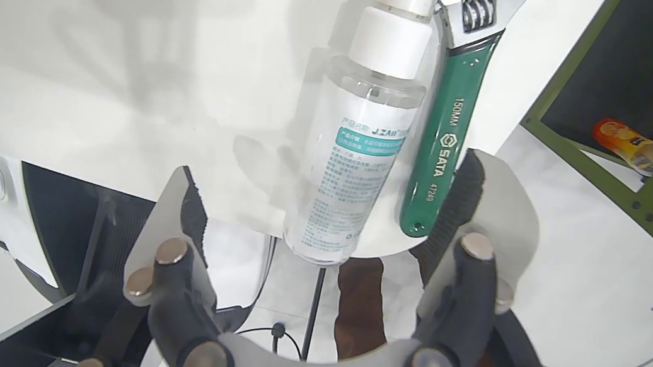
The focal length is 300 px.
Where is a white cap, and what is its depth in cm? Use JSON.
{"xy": [389, 43], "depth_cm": 10.1}
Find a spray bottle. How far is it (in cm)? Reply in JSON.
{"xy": [369, 101], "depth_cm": 10.5}
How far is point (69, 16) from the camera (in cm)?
12.9
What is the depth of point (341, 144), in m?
0.115
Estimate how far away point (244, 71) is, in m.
0.139
